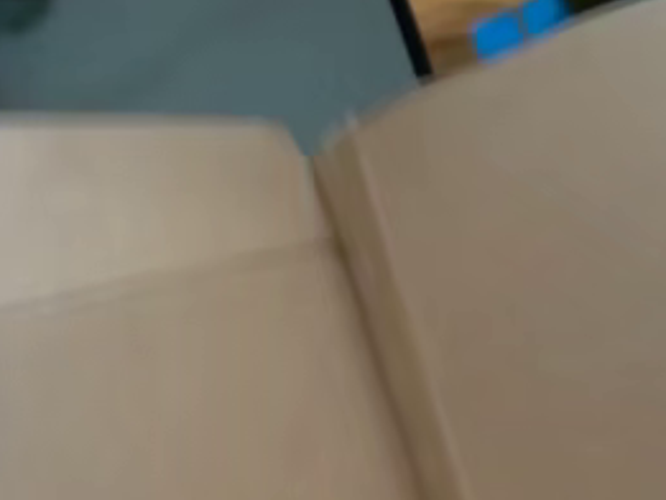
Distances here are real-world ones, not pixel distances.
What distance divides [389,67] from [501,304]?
195.9 cm

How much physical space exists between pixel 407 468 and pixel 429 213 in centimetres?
28.8

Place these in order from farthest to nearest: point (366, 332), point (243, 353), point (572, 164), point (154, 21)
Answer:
point (154, 21) → point (366, 332) → point (243, 353) → point (572, 164)

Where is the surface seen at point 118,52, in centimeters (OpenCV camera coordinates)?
(-55.5, -52.3, 236.5)

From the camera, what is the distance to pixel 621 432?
71.6 centimetres

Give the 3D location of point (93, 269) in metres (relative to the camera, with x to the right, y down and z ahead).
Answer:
(-0.180, 0.016, 0.677)

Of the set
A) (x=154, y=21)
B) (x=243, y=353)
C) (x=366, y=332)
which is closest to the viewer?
(x=243, y=353)

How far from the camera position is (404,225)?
83.3cm

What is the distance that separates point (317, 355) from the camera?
841mm

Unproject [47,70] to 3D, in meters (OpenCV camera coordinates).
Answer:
(-0.712, -0.455, 2.294)

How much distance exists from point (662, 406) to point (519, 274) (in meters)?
0.177

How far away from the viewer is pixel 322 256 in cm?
89.2

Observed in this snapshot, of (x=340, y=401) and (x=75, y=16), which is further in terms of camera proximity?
(x=75, y=16)

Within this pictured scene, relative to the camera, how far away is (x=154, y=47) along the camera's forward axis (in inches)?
94.67

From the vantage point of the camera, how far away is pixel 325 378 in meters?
0.841

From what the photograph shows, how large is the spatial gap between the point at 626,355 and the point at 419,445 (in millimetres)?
263

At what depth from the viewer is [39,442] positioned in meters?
0.606

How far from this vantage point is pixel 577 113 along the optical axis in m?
0.695

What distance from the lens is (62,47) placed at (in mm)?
2320

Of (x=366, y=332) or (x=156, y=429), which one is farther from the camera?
(x=366, y=332)

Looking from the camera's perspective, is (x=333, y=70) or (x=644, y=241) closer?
(x=644, y=241)

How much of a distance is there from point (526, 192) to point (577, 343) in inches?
5.71

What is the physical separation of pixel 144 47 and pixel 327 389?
69.60 inches
